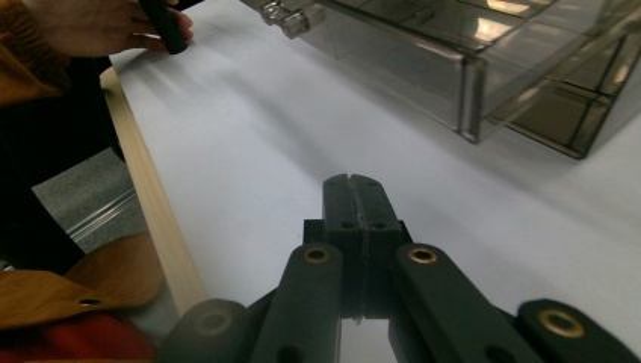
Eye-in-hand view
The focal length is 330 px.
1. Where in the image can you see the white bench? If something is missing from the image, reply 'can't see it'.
[250, 152]
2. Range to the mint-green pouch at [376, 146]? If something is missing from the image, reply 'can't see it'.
can't see it
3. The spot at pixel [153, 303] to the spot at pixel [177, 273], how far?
I'd say 4.6 in.
